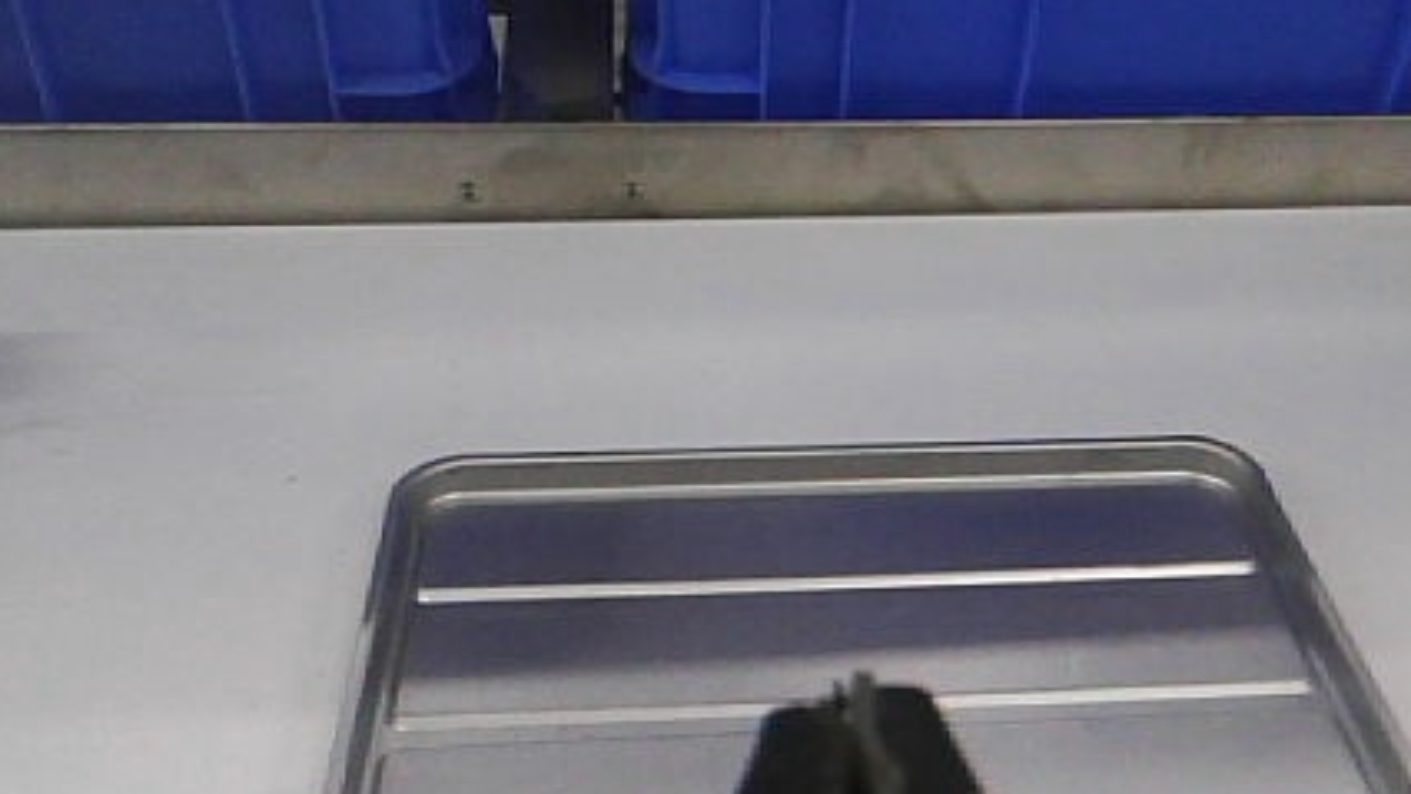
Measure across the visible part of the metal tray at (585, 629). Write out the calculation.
Actual span ~ 23.8 cm
Edges: (357, 683), (1346, 644)
Span in the image = sqrt((1346 - 357)**2 + (683 - 644)**2) = 990 px
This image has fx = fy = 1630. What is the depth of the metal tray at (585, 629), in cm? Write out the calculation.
Distance from the camera = focal length * actual span / span in the image = 1630 * 23.8 / 990 = 39.2 cm
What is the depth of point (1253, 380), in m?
0.517
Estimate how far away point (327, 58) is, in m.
0.556
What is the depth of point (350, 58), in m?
0.560
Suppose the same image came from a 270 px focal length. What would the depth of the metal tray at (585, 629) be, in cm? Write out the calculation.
Distance from the camera = focal length * actual span / span in the image = 270 * 23.8 / 990 = 6.5 cm
